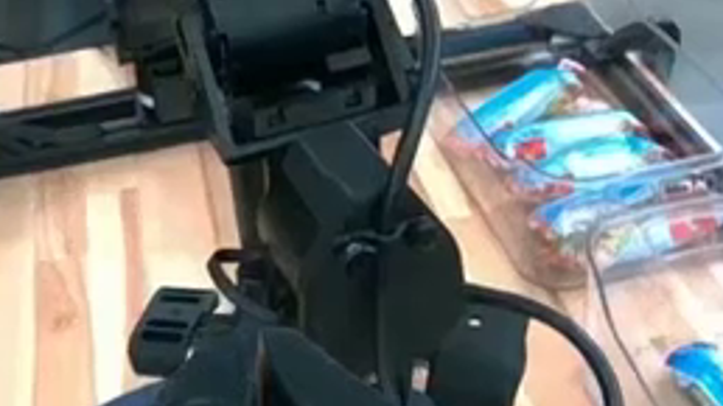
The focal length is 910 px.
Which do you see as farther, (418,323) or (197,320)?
(197,320)

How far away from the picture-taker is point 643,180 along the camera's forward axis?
0.683 metres

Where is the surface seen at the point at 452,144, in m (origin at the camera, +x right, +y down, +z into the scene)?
(0.068, -0.047, 0.761)

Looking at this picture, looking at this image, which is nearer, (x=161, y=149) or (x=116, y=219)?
(x=116, y=219)

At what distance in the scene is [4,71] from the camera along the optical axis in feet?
2.832

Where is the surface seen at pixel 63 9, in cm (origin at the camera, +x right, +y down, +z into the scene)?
(-78.7, -51.3, 232.1)

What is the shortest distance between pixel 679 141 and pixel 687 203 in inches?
3.51

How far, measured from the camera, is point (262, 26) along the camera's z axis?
0.339 meters

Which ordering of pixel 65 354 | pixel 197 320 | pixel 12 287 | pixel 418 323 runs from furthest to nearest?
pixel 12 287, pixel 65 354, pixel 197 320, pixel 418 323

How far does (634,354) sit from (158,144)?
1.319 ft

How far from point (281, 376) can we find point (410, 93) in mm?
274

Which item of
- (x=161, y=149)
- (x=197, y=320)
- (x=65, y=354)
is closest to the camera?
(x=197, y=320)

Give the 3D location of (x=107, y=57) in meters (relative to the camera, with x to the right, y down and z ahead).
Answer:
(-0.249, -0.144, 0.870)

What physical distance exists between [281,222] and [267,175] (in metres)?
0.028

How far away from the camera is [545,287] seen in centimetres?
65.0

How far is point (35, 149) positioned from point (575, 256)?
1.424ft

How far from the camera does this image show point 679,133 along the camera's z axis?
2.442ft

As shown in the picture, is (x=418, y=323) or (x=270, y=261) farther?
(x=270, y=261)

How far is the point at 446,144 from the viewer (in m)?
0.762

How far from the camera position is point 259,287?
1.326 ft

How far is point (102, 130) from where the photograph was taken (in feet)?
2.508

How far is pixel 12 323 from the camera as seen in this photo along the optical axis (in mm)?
622

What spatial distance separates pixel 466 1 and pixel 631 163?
11.45 inches
